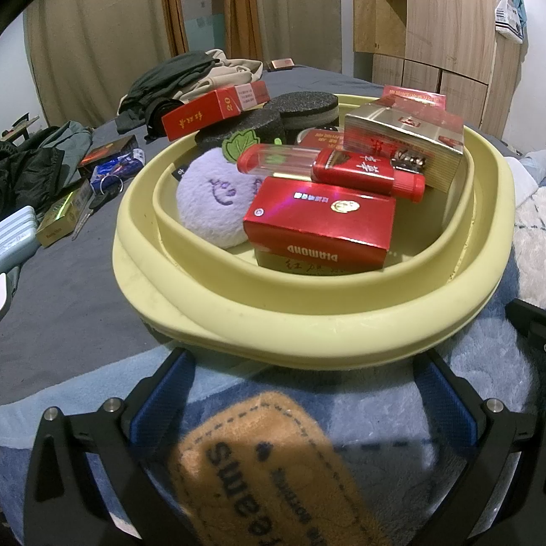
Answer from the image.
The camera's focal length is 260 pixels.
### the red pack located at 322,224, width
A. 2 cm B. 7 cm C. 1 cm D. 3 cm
D

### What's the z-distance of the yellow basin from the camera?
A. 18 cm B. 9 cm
B

